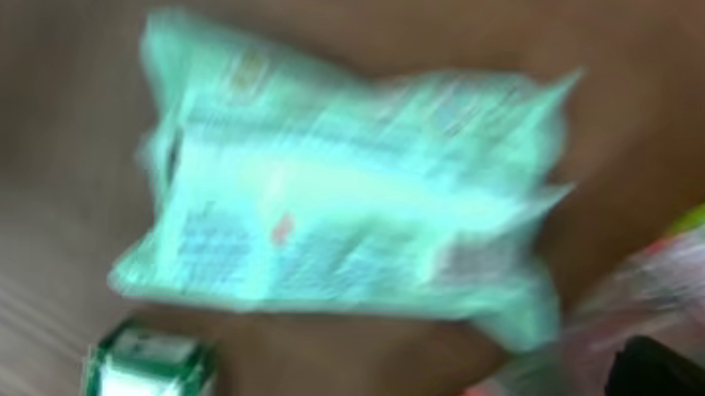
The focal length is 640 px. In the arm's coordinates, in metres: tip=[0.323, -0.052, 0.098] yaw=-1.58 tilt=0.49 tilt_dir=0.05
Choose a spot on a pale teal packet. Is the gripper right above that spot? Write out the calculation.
Pale teal packet: at (355, 196)
Spot straight below the gripper: (303, 277)
Gap right in the image ≈ 0.014 m
Gap up in the image ≈ 0.024 m
Image right, in the arm's axes = (cos(yaw), sin(yaw)) = (cos(-1.58), sin(-1.58)) = (-0.009, -1.000)
Image up, in the arm's axes = (-sin(yaw), cos(yaw)) = (1.000, -0.009)
Move = gap right × image right + gap up × image up = 0.014 × (-0.009, -1.000) + 0.024 × (1.000, -0.009) = (0.024, -0.014) m
Target = tip + move = (0.323, -0.052) + (0.024, -0.014) = (0.347, -0.066) m
Length of the move = √(0.024² + (-0.014)²) = 0.028 m
Lined up (within 0.02 m)? 0.028 ≥ 0.02, so no
